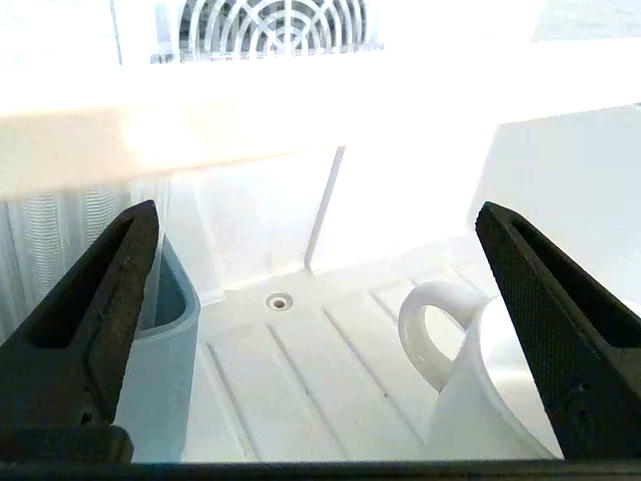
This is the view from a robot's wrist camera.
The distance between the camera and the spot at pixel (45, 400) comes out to 6.0 cm.
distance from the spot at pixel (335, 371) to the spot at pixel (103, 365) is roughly 12.5 cm
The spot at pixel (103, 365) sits 7.5 cm from the camera.
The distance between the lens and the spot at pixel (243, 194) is 19.8 cm.
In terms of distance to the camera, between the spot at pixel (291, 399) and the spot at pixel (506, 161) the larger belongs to the spot at pixel (506, 161).
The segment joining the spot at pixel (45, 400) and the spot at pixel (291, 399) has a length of 12.4 cm.
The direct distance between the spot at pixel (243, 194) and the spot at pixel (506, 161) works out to 15.5 cm.
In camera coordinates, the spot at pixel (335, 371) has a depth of 18.7 cm.
